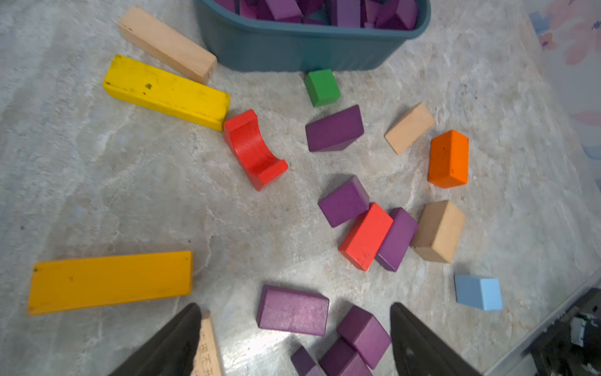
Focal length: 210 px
If the robot finishes with the yellow bar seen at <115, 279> and moves on to the green block seen at <320, 81>, is its sideways motion in the image to the right or left?
right

If you nudge a selection box from the red arch block seen at <264, 167> to the yellow bar on this image using arrow keys, do you press left or right?
left

To touch the yellow bar, would the camera have to travel farther than the green block seen at <320, 81> is from it?
no

Under the rule 'ignore the yellow bar unless it is the farther of it and the green block seen at <320, 81> from the lens', is the yellow bar ignored?
yes

